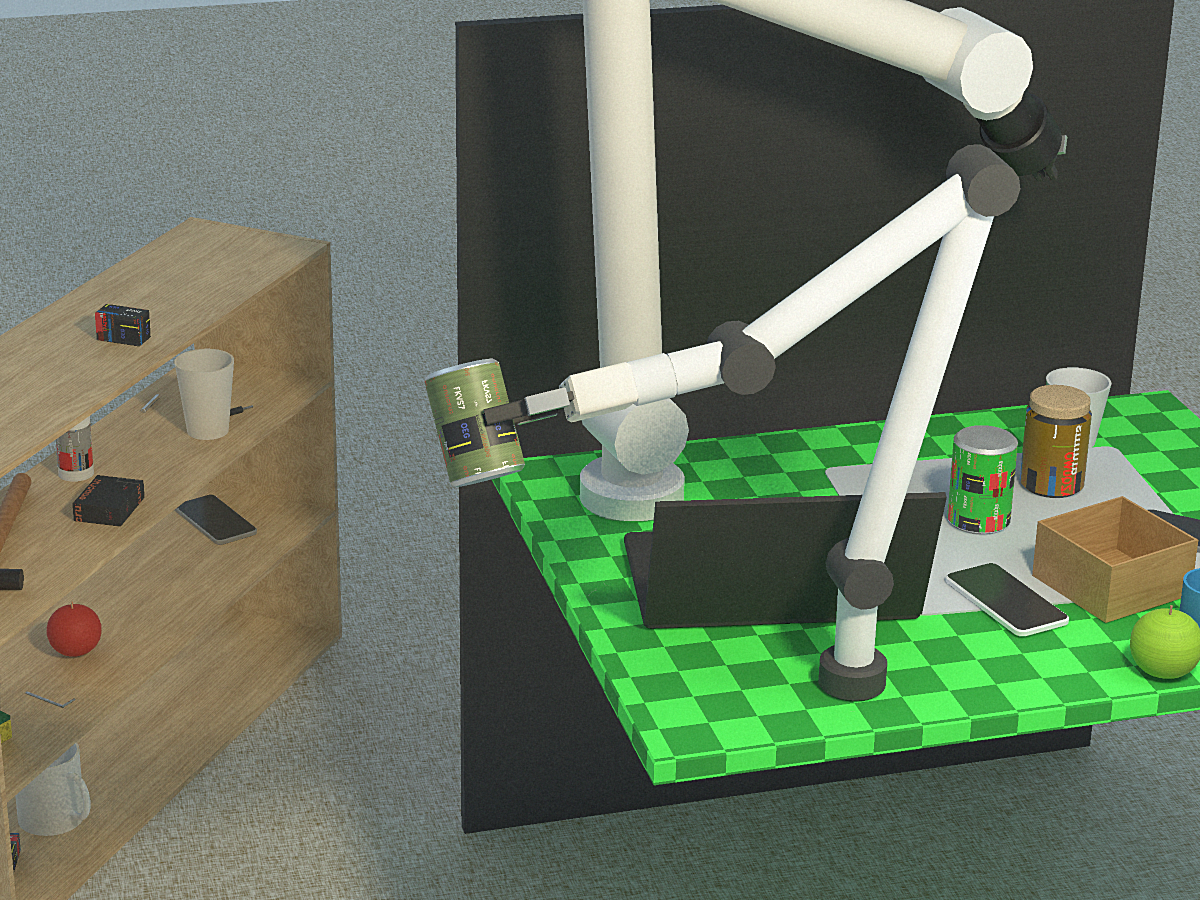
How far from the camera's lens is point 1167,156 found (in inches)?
243.83

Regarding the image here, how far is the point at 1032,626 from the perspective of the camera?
9.532 feet

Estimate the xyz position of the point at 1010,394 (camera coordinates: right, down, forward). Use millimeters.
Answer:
(551, -74, 3584)

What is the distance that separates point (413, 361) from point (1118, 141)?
1926 millimetres

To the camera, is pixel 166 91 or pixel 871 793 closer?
pixel 871 793

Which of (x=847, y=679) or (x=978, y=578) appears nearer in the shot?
(x=847, y=679)

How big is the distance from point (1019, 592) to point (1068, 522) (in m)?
0.11

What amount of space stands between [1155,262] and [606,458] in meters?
2.74

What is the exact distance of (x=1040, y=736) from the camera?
12.627ft

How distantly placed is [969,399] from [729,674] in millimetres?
881

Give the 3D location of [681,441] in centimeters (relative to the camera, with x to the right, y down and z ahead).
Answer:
(9.5, -1.0, 311.7)

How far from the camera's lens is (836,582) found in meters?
2.74

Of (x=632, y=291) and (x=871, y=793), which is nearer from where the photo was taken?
(x=632, y=291)

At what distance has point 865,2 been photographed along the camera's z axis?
9.691 ft

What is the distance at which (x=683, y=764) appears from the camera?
105.35 inches

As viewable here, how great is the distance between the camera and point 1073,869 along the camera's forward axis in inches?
141.73

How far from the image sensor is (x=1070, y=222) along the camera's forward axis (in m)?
3.49

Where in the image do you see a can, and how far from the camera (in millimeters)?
[982,479], 3080 millimeters
